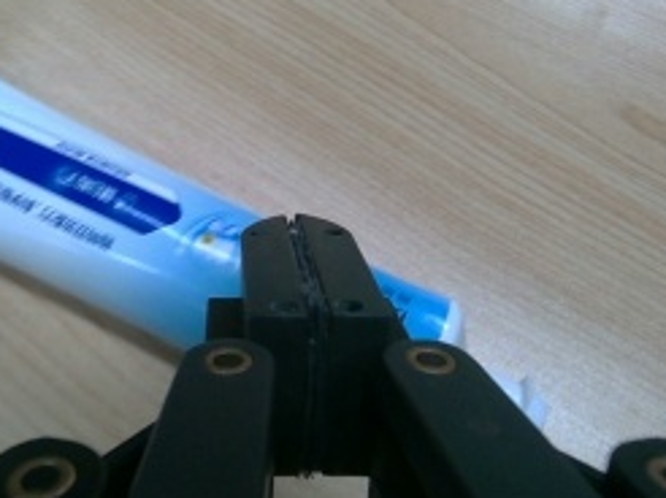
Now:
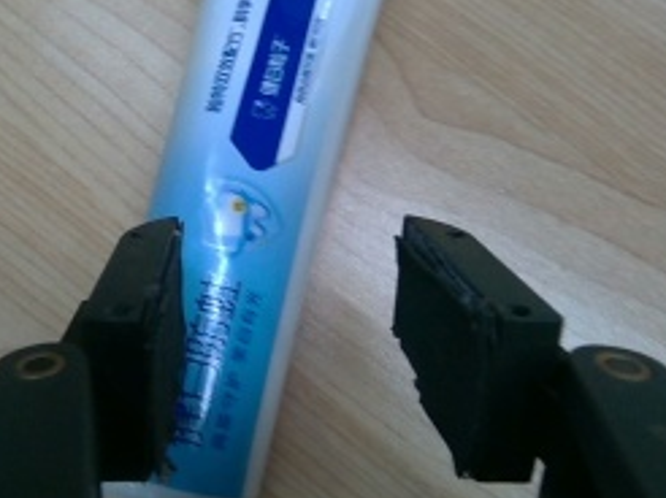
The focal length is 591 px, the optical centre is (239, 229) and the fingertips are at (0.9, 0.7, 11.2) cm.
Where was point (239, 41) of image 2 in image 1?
[52, 210]
